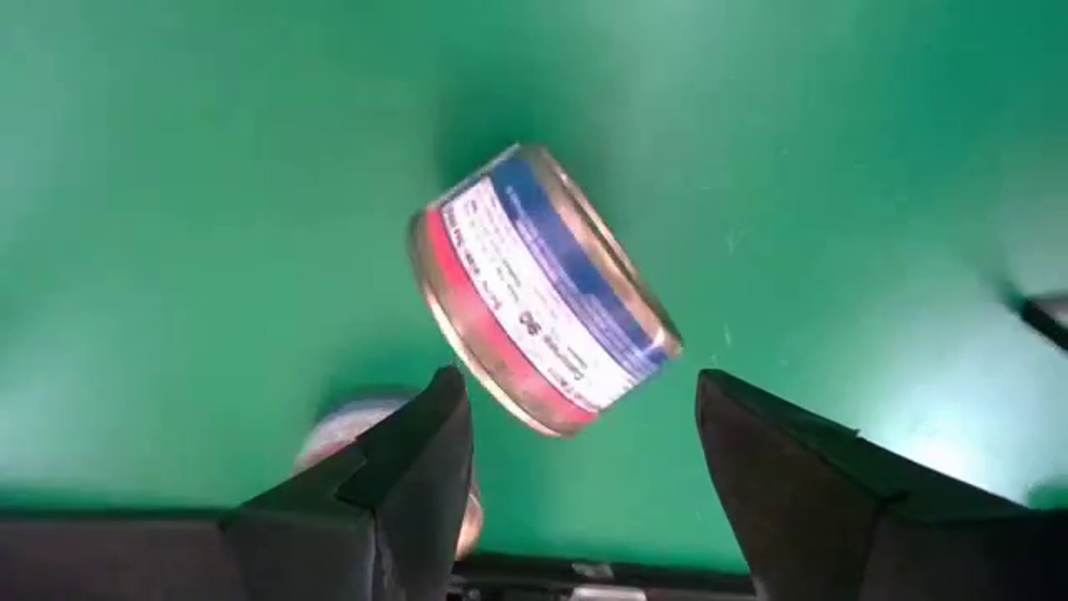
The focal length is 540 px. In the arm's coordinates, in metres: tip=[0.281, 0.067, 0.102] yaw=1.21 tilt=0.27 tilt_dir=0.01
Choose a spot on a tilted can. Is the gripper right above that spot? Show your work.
Tilted can: at (543, 287)
Spot straight below the gripper: (579, 344)
Gap right in the picture ~ -0.008 m
Gap up in the picture ~ 0.012 m
Picture right, in the arm's axes = (cos(yaw), sin(yaw)) = (cos(1.21), sin(1.21)) = (0.353, 0.936)
Picture up, in the arm's axes = (-sin(yaw), cos(yaw)) = (-0.936, 0.353)
Move = gap right * picture right + gap up * picture up = -0.008 * (0.353, 0.936) + 0.012 * (-0.936, 0.353) = (-0.014, -0.003) m
Goal = tip + move = (0.281, 0.067) + (-0.014, -0.003) = (0.267, 0.064) m
Length of the move = sqrt((-0.014)**2 + (-0.003)**2) = 0.014 m
Lined up (within 0.02 m)? 0.014 < 0.02, so yes
